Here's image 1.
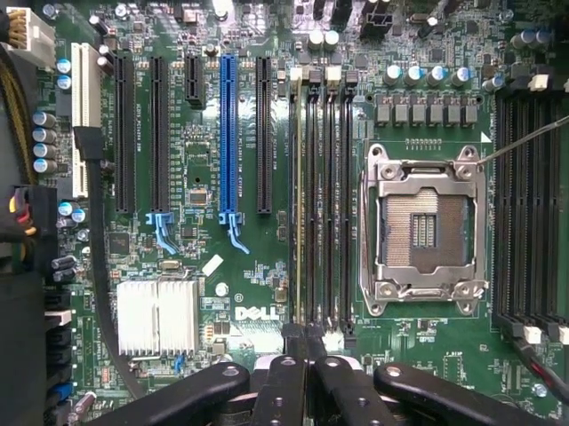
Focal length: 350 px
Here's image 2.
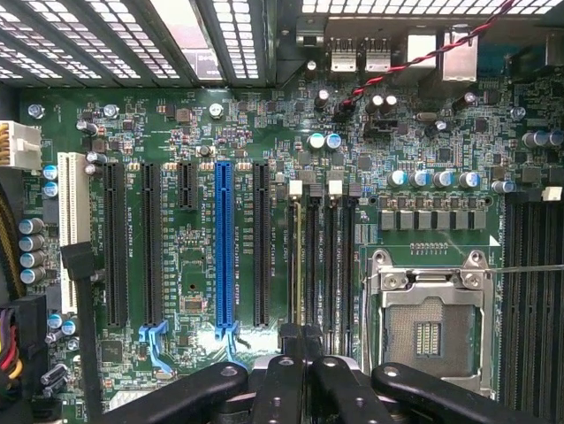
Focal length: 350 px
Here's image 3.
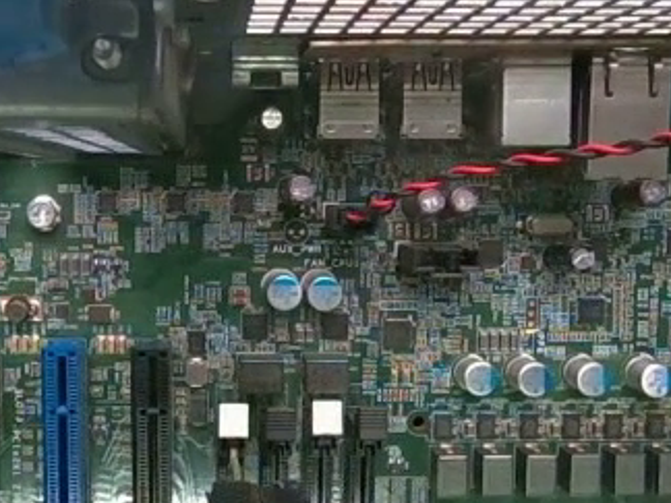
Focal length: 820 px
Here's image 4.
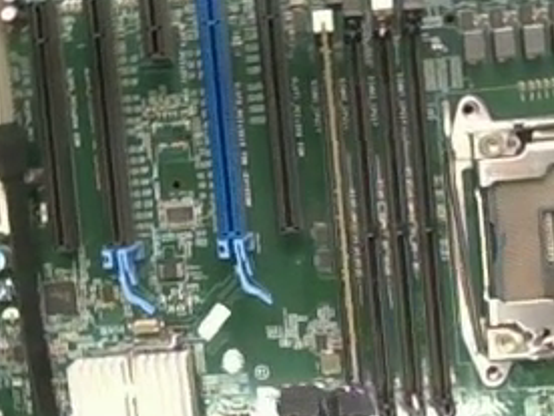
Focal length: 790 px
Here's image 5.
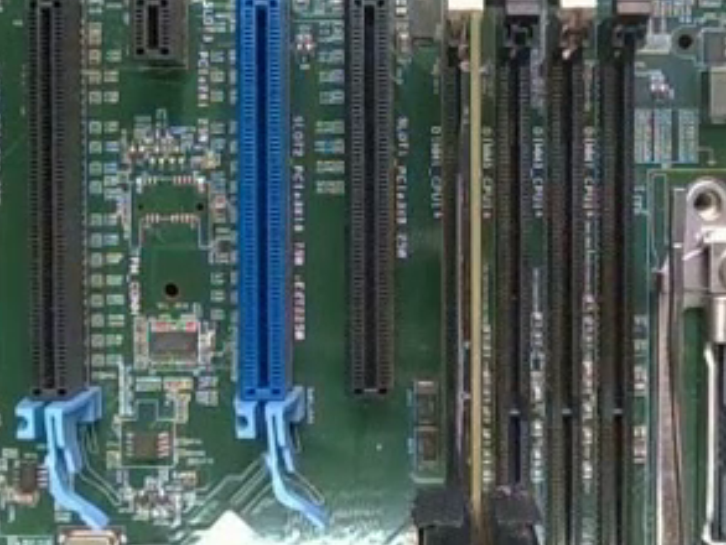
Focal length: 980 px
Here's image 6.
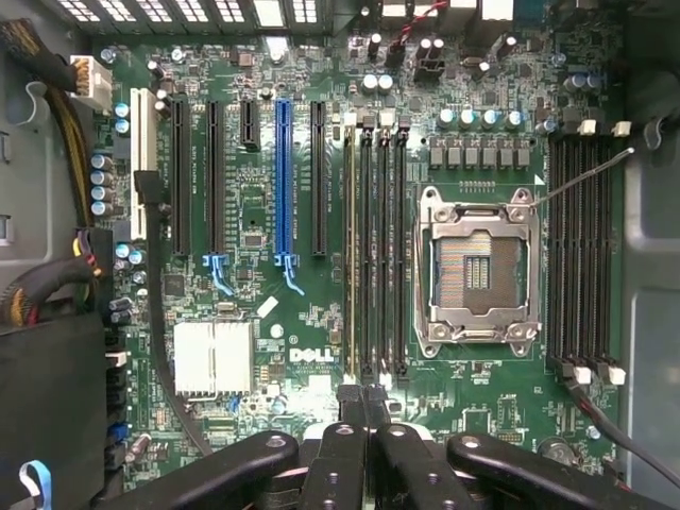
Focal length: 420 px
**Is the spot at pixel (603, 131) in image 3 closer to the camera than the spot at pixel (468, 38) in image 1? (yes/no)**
Yes

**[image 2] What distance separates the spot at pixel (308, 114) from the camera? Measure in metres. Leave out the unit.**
0.197

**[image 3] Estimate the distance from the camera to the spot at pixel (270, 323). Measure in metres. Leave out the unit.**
0.194

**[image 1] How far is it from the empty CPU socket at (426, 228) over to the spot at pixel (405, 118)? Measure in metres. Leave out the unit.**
0.067

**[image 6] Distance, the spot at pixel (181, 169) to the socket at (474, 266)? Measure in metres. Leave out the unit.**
0.184

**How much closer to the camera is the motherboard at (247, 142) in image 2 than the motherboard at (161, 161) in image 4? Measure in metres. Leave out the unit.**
0.092

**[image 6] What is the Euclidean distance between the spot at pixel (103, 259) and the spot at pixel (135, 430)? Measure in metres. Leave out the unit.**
0.107

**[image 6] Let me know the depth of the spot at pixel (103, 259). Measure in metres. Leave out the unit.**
0.238

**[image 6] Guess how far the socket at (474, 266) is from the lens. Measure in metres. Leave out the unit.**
0.253

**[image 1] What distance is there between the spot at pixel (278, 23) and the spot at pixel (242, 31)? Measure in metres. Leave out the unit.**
0.022

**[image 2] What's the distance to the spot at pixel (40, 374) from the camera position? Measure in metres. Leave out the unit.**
0.192

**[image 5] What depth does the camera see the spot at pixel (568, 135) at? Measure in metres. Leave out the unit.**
0.191

